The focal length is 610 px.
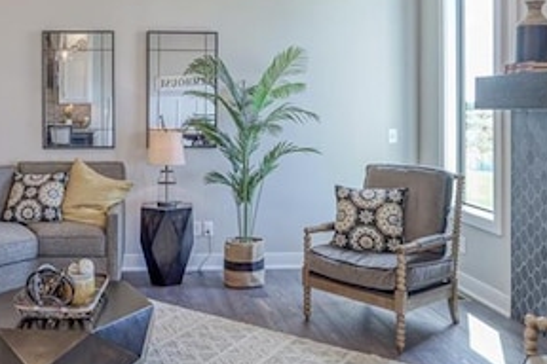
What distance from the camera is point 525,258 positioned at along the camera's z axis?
4278mm

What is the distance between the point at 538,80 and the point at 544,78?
53 mm

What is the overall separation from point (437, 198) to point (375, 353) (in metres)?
1.11

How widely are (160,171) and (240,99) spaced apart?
0.93 m

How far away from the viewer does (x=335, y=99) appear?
5.41 metres

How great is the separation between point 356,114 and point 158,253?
6.92 feet

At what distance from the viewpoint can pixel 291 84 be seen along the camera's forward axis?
5129mm

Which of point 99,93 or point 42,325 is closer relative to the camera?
point 42,325

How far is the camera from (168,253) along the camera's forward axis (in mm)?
4695

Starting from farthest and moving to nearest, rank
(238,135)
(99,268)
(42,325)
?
(238,135), (99,268), (42,325)

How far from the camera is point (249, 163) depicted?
5137mm

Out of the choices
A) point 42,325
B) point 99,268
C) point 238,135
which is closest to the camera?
point 42,325

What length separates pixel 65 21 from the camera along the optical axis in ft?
15.7

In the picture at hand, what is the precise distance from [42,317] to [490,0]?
3736 mm

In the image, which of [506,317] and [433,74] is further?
[433,74]

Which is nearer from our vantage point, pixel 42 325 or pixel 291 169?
pixel 42 325

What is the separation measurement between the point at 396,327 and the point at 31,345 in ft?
7.24

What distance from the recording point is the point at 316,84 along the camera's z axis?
5350 mm

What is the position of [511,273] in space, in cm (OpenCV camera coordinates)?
(151, 57, 444)

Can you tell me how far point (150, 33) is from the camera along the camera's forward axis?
16.2 ft

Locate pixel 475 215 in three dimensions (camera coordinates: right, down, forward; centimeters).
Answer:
(143, 21, 485)

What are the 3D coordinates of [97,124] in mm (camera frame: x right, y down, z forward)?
(-1482, -482, 4935)

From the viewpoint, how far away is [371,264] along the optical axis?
388cm
